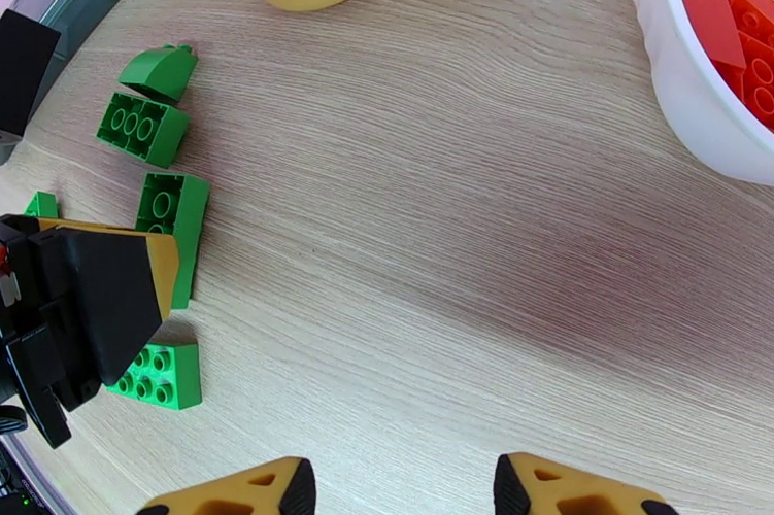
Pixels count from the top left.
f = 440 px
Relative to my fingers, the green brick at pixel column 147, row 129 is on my left.
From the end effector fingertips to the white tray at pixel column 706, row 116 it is fourteen centimetres.
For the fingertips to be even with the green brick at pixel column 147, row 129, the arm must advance fifteen centimetres.
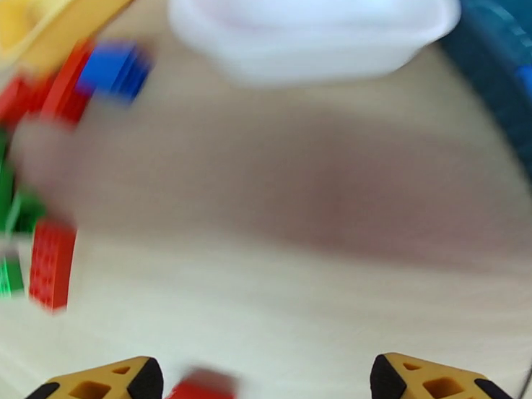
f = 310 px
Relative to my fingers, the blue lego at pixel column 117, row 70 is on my left.
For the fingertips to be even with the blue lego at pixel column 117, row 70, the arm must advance fourteen centimetres.
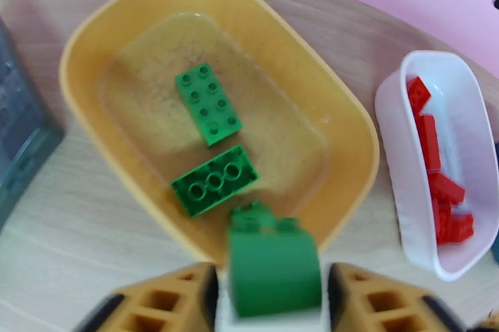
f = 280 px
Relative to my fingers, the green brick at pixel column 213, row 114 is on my left.
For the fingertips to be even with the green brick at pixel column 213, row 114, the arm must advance fifteen centimetres.
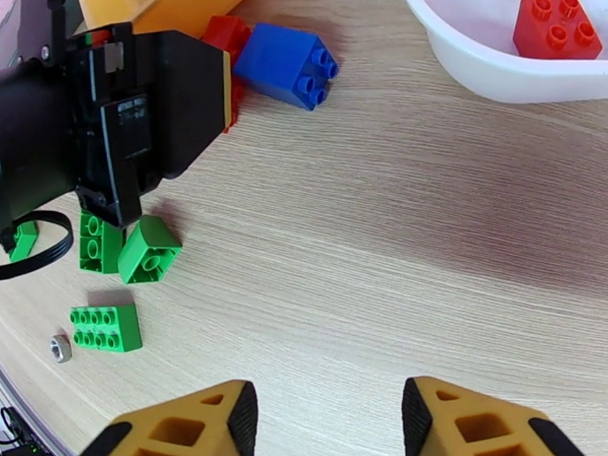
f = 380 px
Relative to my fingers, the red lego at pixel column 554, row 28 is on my right.
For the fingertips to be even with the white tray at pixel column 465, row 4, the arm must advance fifteen centimetres.
